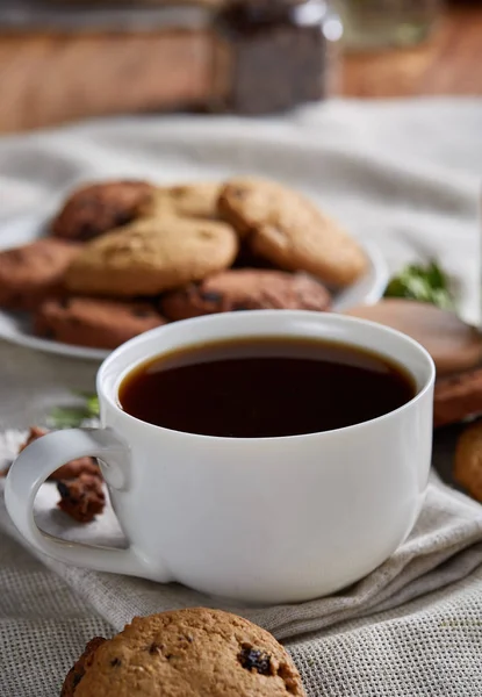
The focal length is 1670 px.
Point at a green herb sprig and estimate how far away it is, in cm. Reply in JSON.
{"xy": [423, 285], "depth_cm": 68.5}
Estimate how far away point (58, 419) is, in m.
0.599
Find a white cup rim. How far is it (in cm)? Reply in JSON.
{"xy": [243, 317], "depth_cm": 51.3}
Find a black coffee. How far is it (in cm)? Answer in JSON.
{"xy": [265, 388], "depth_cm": 48.9}
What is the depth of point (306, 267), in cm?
66.2
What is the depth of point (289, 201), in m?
0.687
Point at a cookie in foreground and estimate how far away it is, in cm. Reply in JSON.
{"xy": [185, 659], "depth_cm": 42.1}
